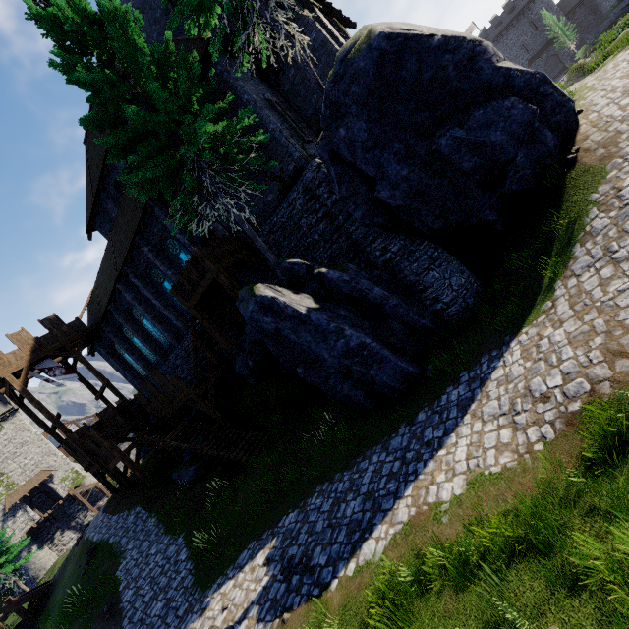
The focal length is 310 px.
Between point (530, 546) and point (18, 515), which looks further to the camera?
point (18, 515)

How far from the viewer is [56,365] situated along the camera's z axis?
2319cm

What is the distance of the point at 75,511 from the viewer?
43.7m

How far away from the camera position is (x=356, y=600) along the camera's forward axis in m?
5.75

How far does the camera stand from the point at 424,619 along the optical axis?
467cm

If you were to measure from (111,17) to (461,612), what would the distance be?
16850 mm

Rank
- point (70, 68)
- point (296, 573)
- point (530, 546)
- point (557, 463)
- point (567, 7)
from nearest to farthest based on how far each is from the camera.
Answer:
point (530, 546) < point (557, 463) < point (296, 573) < point (70, 68) < point (567, 7)

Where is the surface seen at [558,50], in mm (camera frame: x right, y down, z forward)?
(46909, -50685, 60406)

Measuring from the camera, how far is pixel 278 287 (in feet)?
36.4

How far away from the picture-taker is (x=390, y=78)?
854cm

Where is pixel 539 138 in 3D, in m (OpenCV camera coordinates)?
(6.37, -5.00, 8.92)

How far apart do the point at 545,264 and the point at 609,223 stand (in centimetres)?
162

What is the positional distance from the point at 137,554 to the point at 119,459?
563 cm

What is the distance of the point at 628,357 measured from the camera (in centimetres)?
509

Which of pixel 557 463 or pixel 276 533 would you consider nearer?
pixel 557 463

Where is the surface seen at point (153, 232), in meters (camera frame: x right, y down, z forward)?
(-9.47, -4.84, 18.53)

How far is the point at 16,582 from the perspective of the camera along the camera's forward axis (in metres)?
27.4

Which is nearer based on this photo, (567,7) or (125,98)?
(125,98)

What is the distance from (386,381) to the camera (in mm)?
10266

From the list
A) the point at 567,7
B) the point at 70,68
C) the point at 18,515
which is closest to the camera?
the point at 70,68

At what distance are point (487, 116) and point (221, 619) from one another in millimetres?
15269

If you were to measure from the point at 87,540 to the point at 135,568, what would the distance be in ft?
30.9

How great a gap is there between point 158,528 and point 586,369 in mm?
18494
